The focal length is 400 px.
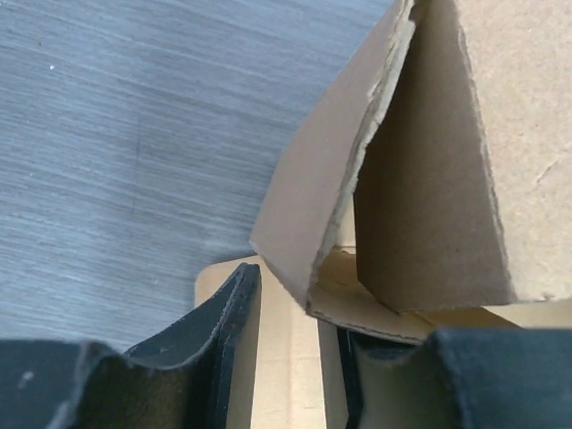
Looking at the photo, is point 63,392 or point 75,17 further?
point 75,17

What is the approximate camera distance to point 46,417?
30mm

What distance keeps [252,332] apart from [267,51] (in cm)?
19.5

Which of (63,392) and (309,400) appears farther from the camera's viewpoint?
(309,400)

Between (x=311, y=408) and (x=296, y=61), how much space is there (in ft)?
0.712

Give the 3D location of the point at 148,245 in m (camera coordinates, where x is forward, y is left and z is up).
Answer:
(0.239, 0.081, -0.018)

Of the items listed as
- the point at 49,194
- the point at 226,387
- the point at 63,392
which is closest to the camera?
the point at 63,392

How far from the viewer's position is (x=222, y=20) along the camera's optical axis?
25.4cm

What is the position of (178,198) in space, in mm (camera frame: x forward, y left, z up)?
(243, 64, 10)

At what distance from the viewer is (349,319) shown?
0.296 ft

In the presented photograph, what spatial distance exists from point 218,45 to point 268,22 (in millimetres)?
36

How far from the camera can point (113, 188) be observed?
239mm

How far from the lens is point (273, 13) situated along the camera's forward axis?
0.259 metres

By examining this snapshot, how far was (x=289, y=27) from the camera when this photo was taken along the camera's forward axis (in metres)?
0.259

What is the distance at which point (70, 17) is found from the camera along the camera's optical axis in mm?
243

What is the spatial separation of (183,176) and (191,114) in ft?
0.127

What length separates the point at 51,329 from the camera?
0.229 m

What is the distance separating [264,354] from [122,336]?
8.4 centimetres

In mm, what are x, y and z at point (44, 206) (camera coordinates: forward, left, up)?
(234, 139, 5)

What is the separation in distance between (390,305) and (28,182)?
222 millimetres

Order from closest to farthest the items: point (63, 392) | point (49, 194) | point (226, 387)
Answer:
point (63, 392) → point (226, 387) → point (49, 194)

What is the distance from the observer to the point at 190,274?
0.791 ft

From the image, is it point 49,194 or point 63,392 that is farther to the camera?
point 49,194
